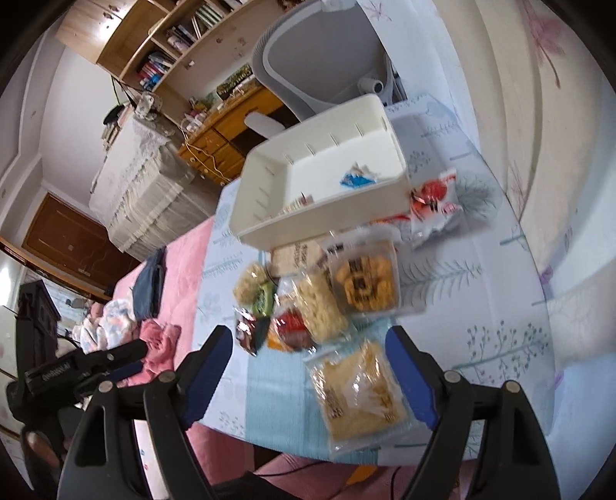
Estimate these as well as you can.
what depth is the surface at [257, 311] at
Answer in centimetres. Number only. 38.2
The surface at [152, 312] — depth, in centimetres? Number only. 91.9
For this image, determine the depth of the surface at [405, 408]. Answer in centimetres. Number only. 22.2
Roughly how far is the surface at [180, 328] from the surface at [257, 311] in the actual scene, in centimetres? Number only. 56.9
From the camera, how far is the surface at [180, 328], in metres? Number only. 0.763
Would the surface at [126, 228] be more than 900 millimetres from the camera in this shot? yes
